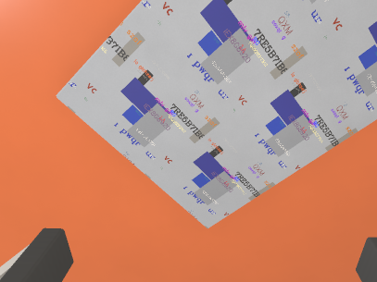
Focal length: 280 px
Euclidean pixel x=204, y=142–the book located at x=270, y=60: 66 millimeters
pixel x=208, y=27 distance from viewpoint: 161 millimeters
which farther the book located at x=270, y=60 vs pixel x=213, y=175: Pixel x=213, y=175
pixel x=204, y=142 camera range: 191 millimeters
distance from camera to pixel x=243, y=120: 182 millimeters
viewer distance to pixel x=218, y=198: 210 millimeters
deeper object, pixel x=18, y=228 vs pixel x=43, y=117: Pixel x=18, y=228
